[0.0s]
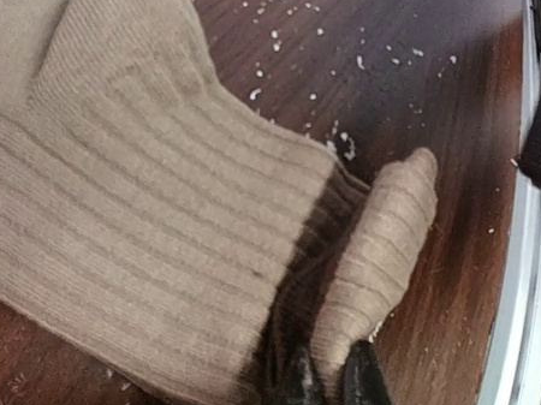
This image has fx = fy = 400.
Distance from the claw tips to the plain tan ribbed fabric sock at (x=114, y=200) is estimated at 6.6 centimetres.
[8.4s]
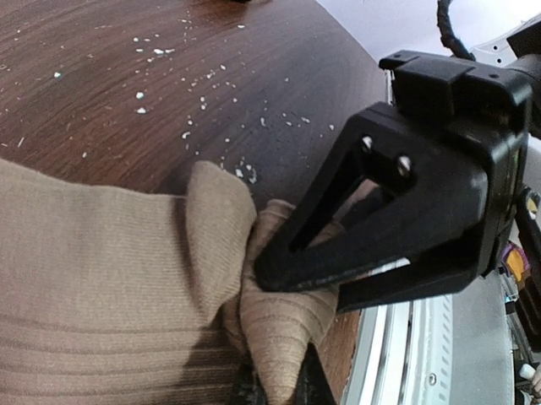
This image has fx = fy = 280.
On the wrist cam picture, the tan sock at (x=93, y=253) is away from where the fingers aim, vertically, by 4.1 centimetres up.
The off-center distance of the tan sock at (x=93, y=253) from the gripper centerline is 6.1 centimetres left.
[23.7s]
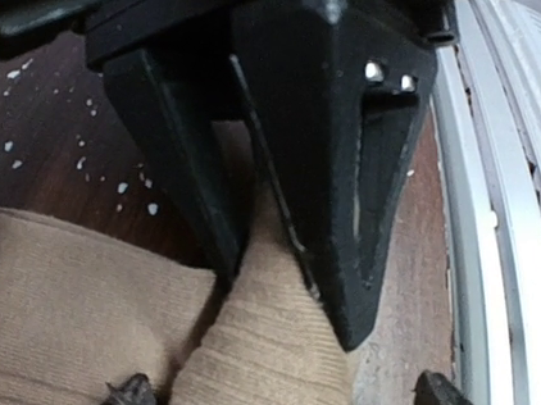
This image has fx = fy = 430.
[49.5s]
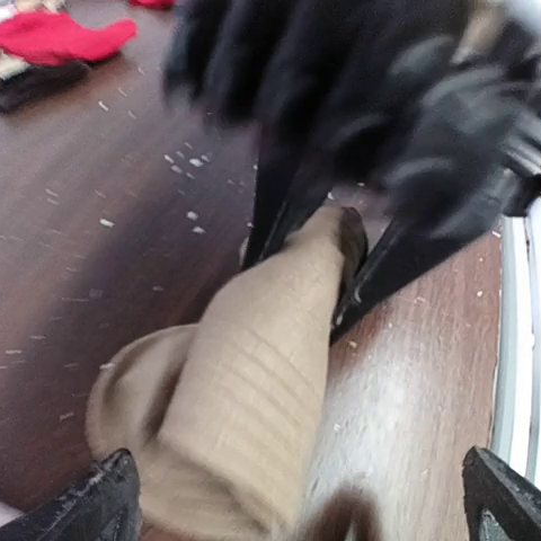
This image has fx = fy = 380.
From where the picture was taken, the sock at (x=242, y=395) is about 8.7 centimetres away.
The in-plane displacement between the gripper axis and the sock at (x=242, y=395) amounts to 1.4 centimetres left and 2.6 centimetres up.
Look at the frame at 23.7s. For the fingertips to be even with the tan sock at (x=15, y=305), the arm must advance 0.9 centimetres.
